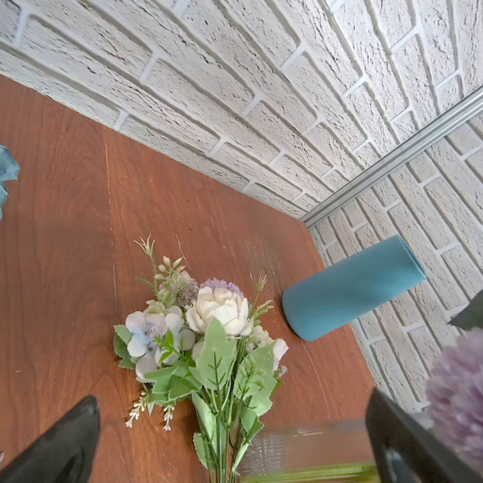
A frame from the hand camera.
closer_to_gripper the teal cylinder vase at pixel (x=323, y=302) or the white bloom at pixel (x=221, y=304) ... the white bloom
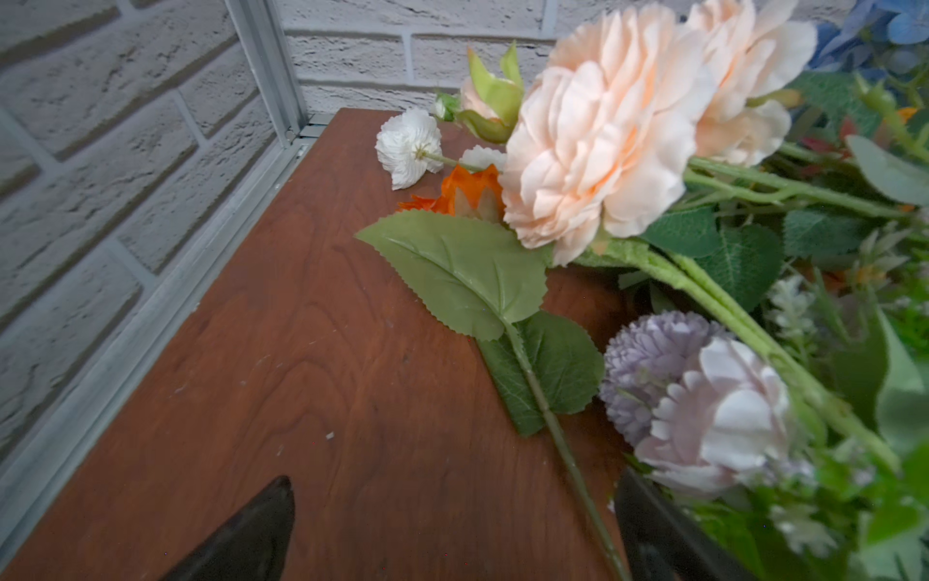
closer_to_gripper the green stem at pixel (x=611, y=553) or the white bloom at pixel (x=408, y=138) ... the green stem
